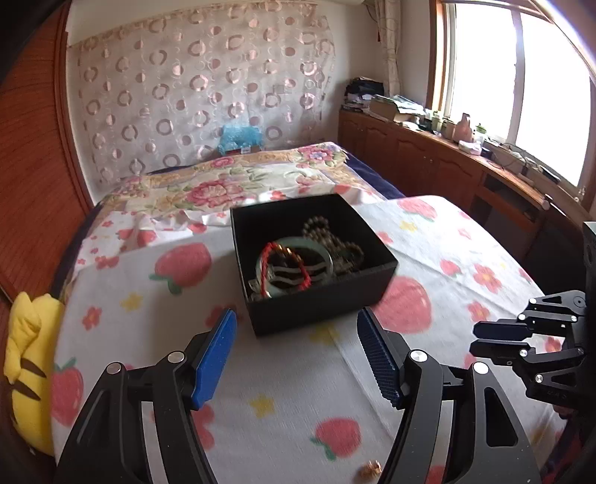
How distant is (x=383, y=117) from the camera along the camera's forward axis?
148.8cm

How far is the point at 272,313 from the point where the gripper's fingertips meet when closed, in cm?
4.2

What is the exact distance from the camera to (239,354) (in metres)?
0.176

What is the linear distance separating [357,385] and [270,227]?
0.622 feet

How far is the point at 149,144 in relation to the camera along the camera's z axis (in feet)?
4.871

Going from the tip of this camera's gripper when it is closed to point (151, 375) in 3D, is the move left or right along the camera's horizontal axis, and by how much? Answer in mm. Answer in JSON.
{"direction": "left", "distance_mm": 55}

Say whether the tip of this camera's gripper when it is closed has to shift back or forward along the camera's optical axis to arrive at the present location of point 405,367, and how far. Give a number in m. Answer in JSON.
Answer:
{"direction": "back", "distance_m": 0.059}

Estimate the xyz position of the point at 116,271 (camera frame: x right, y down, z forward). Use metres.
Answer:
(-0.246, 0.024, 0.238)

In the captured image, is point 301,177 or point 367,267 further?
point 301,177

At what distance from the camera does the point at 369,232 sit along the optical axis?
8.49 inches

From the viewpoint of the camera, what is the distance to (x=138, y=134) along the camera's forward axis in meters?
1.382

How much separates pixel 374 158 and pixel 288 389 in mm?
1930

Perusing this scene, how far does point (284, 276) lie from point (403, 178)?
63.66 inches

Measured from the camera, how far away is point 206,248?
0.904 feet

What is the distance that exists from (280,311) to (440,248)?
0.831 feet

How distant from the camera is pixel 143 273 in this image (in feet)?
0.785

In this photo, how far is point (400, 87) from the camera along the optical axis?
1527mm

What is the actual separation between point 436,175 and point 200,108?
6.077 feet

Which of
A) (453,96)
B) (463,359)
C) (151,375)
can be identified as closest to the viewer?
(151,375)

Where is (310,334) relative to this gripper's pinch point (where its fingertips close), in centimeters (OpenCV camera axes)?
(1.2, 3.7, 6.3)

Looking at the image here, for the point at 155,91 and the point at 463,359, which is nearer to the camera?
the point at 463,359

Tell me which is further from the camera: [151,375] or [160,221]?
[160,221]

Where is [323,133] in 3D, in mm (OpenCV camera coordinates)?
(252, -1179, 2022)

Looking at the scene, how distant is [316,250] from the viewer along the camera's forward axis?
0.740 ft

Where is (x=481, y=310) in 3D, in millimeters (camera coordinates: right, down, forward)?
(220, 69, 201)

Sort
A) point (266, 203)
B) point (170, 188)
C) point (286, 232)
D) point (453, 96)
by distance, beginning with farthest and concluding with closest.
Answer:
point (453, 96) → point (170, 188) → point (286, 232) → point (266, 203)

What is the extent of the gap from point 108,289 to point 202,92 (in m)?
1.885
